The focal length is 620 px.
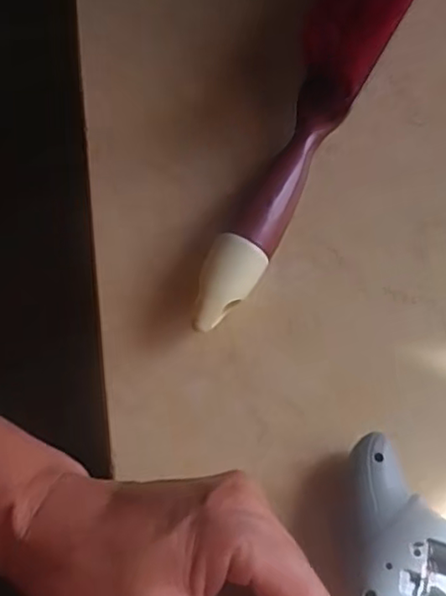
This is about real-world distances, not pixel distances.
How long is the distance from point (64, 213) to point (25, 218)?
0.235ft

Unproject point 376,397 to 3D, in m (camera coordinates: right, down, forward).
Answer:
(0.082, 0.052, 0.330)

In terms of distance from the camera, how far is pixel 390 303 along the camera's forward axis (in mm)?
345

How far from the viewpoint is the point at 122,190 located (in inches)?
14.76

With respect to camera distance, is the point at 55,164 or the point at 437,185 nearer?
the point at 437,185

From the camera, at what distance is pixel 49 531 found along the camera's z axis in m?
0.247

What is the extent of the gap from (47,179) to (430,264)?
0.906m

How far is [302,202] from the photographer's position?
0.356 meters

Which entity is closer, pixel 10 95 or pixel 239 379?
pixel 239 379

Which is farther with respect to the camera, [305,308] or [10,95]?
[10,95]

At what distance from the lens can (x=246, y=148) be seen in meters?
0.373

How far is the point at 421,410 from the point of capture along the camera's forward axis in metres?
0.326

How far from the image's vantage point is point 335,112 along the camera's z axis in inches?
13.91

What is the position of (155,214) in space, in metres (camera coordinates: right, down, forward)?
(-0.040, -0.050, 0.368)

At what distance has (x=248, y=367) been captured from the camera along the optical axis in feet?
1.110

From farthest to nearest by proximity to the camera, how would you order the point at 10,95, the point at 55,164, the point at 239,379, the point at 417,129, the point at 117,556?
the point at 55,164
the point at 10,95
the point at 417,129
the point at 239,379
the point at 117,556

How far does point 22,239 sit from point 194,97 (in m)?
0.875

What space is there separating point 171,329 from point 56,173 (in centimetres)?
84.2

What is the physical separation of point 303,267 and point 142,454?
0.435 feet

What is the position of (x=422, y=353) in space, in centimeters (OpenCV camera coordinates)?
(10.8, 3.0, 33.5)

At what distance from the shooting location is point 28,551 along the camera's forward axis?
24.7cm

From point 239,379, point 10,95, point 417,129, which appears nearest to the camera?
point 239,379

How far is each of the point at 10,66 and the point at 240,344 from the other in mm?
797
